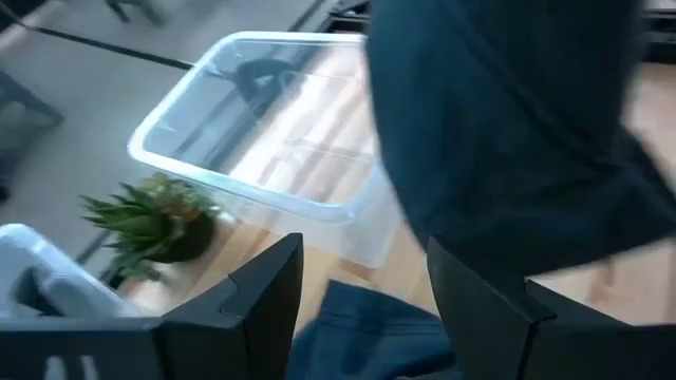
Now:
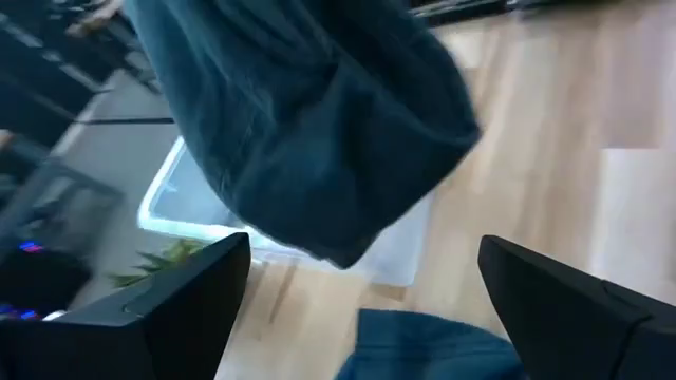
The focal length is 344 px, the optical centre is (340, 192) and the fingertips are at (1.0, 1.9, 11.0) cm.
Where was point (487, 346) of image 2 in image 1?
[433, 330]
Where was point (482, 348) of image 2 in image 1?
[428, 331]
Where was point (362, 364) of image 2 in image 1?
[324, 328]
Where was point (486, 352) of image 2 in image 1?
[431, 334]
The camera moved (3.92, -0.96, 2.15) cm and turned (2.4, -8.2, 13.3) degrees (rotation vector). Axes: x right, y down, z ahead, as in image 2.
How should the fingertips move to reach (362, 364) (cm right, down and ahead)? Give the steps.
In image 1: (324, 328)
Lens distortion: small
Corrected for the turn = (324, 328) rotated by (-2.4, 8.2, -13.3) degrees = (407, 341)
Parallax in x = 407 - 362 = 45 px
Pixels from centre = 407 - 340 = 67 px
Depth = (focal length * move right - pixels from centre * move ahead) / parallax = (344 * 3.92 - 67 * 2.15) / 45 = (1348.48 - 144.05) / 45 = 1204.43 / 45 = 26.8 cm
Right of the camera: about 1.8 cm
Down from the camera: about 13.5 cm
From the fingertips = (right, down, depth) - fingertips = (1.8, 13.5, 26.8) - (1.0, 1.9, 11.0) = (0.8, 11.6, 15.8) cm
If I closed now, would that point be between the fingertips? no
